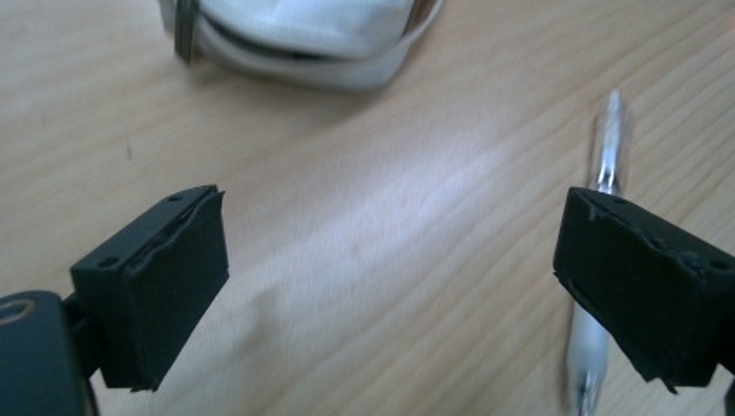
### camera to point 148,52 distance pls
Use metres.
0.173 m

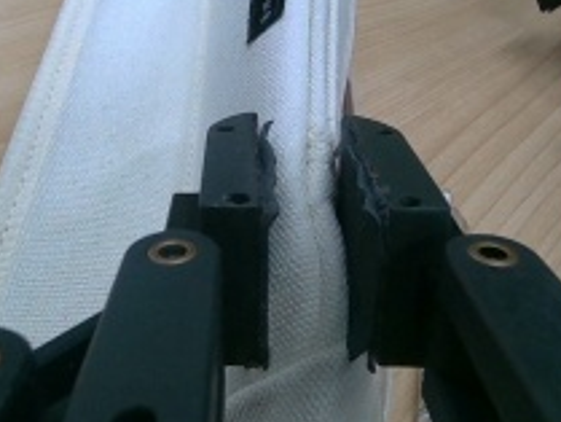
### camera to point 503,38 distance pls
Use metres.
0.311 m

